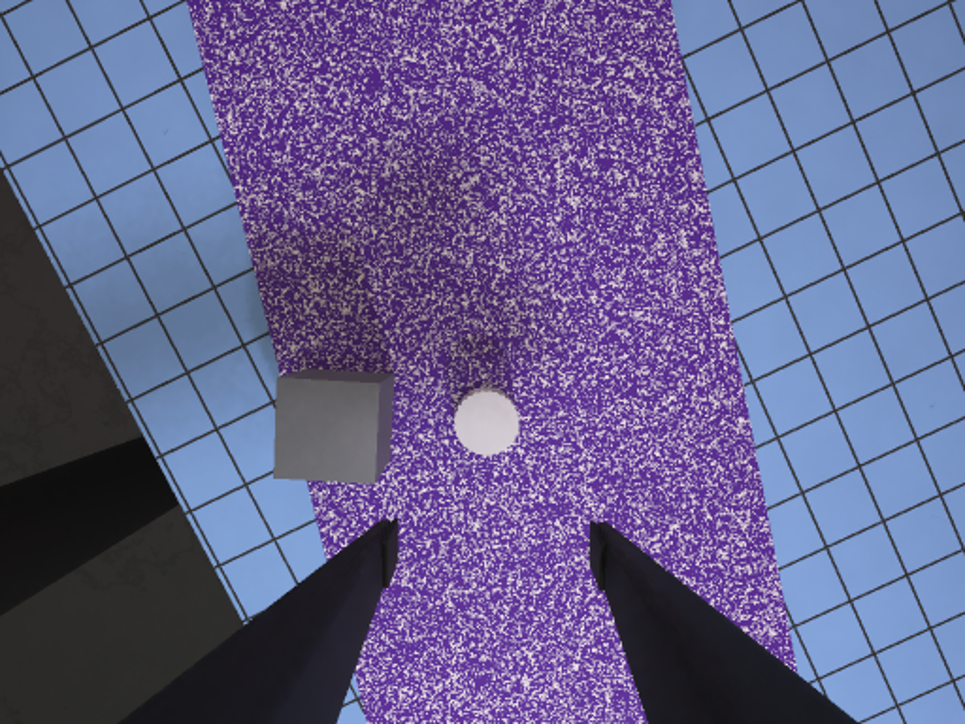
How much farther forward along the gripper's axis is the cube than the fingertips (inches)?
Answer: 6.1 inches.
Which way must you shift to be aligned with the cube: left or right?
Answer: Left.
Say whether the cap is less than 10 inches from the pincer tips. Reply YES or NO.
Answer: YES.
In the wrist camera image, what side-to-side and up-down translation aligns the tool tip with the surface at 588,206 (inches)?
Answer: 2.3 inches to the right / 4.9 inches up.
How far is the surface at 935,351 displaced sideways from the gripper fingers (inches)?
Answer: 11.0 inches to the right.
what in-plane offset gets the end effector aligned with the surface at 213,51 in the wrist cam view
Answer in inches.
Answer: 6.7 inches to the left / 8.5 inches up.
fingertips to the surface at 935,351, forward component along the approach axis only (inches)?
Answer: 8.8 inches.
